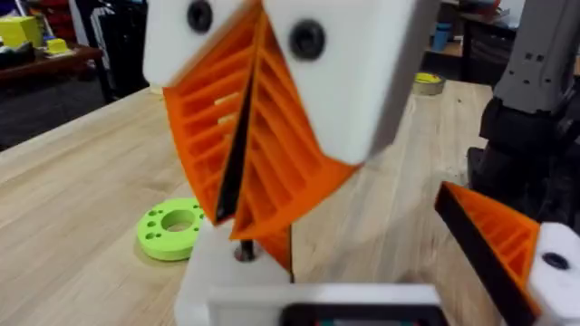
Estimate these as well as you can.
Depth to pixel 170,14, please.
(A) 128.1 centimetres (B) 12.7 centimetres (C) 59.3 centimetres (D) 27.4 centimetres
B
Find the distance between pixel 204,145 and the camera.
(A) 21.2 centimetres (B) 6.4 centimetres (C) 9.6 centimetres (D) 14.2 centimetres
D
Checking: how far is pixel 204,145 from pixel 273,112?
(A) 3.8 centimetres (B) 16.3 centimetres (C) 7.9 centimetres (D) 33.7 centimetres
A
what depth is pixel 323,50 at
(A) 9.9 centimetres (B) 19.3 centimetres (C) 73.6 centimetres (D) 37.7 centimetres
A
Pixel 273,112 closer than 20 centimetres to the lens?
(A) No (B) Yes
B
